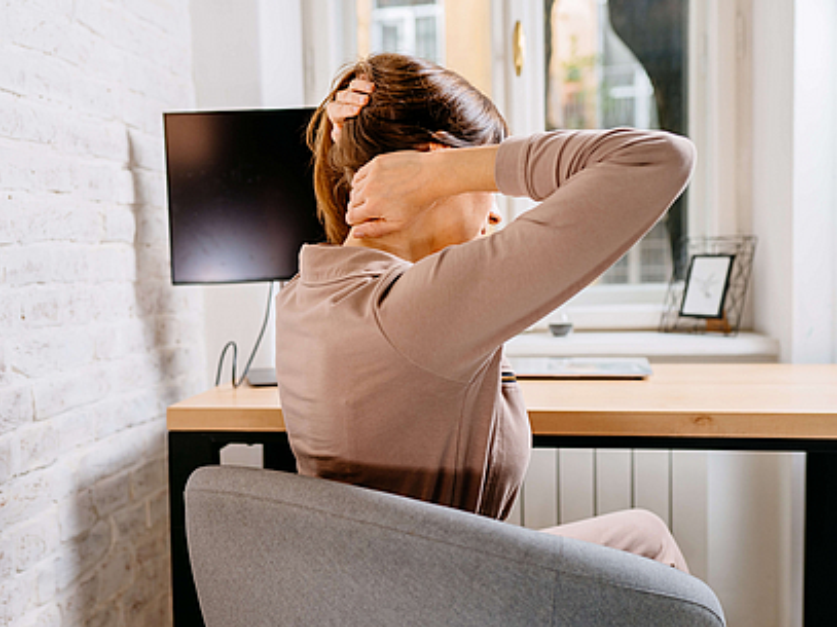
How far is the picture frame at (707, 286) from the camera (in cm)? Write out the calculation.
Opposite edges: (713, 254), (700, 318)
Physical span ≈ 17.2 cm
Span in pixels = sqrt((713 - 700)^2 + (318 - 254)^2) = 65 px
Focal length ≈ 840 px
Depth = focal length * physical span / span in pixels = 840 * 17.2 / 65 = 222.3 cm
